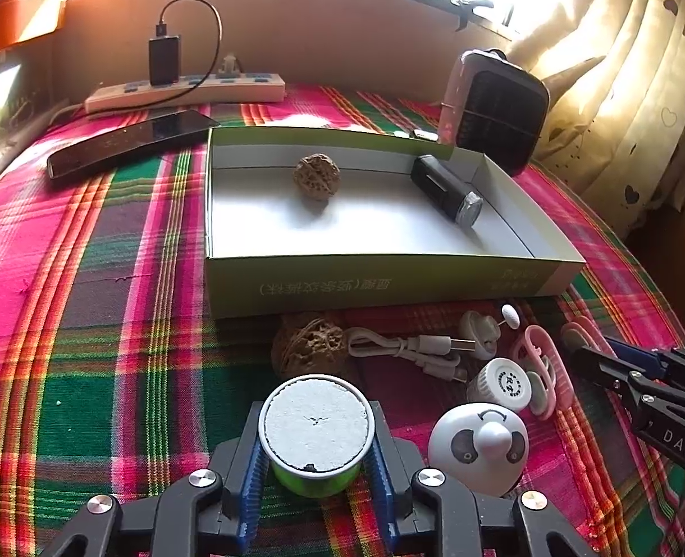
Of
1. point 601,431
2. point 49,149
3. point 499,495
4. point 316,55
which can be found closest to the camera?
point 499,495

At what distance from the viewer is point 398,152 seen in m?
0.273

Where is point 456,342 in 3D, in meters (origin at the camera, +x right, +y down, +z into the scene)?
(0.051, 0.027, 0.145)

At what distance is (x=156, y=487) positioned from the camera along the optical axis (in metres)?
0.091

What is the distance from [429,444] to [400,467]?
46 millimetres

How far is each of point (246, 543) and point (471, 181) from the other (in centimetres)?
33.3

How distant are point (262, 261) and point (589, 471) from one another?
19.5cm

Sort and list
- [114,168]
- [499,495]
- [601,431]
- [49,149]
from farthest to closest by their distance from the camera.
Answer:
[49,149], [114,168], [601,431], [499,495]

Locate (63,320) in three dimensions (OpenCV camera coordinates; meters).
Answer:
(-0.134, 0.016, 0.127)

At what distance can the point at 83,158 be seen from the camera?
216 millimetres

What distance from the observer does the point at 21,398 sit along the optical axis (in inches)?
3.70

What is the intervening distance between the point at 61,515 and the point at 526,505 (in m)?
0.148

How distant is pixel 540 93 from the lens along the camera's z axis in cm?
29.2

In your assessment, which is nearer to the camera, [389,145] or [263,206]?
[263,206]

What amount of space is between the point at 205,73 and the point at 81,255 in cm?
45.6

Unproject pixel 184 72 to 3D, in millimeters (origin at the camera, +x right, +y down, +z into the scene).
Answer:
(-245, -349, 452)

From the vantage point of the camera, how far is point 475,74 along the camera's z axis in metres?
0.288

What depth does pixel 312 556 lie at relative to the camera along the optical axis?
8.8cm

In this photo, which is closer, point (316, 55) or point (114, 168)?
point (114, 168)

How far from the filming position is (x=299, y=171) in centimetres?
21.7

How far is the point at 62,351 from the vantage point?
0.116 m

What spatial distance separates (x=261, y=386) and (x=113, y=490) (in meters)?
0.073
